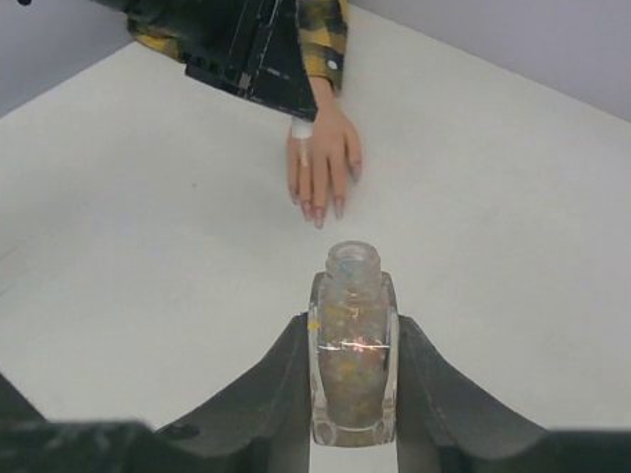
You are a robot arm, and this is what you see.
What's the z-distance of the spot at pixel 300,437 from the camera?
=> ~10.7 centimeters
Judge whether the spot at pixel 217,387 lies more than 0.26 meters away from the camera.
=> Yes
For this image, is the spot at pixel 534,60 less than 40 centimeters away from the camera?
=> No
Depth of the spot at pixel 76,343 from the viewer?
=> ~52.7 centimeters
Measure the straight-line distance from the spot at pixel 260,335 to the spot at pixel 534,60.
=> ~52.6 centimeters
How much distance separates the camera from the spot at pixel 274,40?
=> ~36.7 centimeters
